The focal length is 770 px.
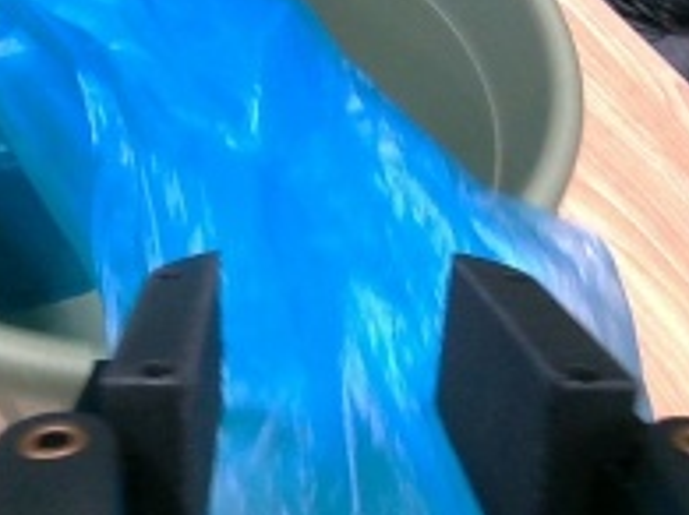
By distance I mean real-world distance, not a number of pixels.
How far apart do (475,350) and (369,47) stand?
194mm

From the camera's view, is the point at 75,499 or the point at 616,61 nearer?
the point at 75,499

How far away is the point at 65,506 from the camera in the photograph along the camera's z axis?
59mm

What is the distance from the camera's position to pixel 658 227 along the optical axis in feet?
1.516

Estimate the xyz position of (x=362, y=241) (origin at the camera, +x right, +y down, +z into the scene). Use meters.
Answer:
(0.003, -0.003, 0.172)

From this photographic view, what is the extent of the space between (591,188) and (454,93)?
0.248 m

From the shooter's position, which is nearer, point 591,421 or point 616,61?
point 591,421

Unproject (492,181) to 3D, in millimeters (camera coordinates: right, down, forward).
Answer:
(39, -20, 213)

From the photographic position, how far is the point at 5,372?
0.128 meters

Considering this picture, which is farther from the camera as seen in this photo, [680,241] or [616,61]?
[616,61]

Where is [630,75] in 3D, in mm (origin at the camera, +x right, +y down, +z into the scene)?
(188, -120, 539)

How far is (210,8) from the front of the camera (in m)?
0.213

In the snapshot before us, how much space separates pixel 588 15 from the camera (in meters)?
0.569

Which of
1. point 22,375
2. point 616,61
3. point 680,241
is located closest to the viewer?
point 22,375

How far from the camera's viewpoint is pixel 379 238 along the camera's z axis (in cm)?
17.2

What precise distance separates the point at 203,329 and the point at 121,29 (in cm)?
14.5

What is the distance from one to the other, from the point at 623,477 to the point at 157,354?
4.7 centimetres

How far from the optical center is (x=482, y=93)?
0.774 feet

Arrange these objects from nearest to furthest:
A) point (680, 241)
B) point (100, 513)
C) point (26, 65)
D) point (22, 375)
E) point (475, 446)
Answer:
point (100, 513) → point (475, 446) → point (22, 375) → point (26, 65) → point (680, 241)

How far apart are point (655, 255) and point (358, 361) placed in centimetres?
34.0

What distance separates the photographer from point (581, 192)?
466 millimetres

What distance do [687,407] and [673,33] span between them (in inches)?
57.26

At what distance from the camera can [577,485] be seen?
79 mm
